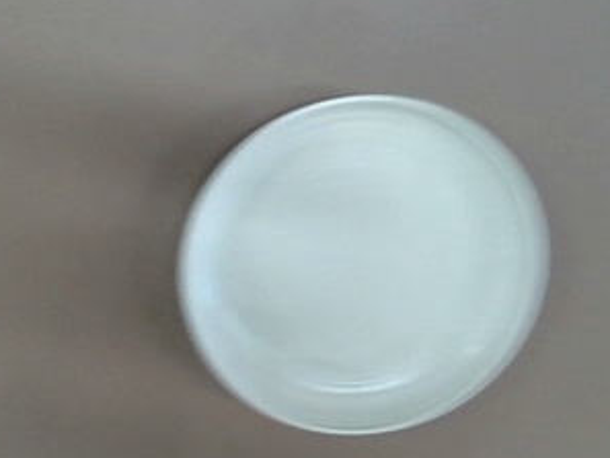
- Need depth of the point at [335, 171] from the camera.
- 450 mm
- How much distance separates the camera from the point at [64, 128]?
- 431 mm
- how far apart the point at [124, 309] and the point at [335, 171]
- 148 mm
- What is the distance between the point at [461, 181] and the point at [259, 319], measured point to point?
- 138 mm
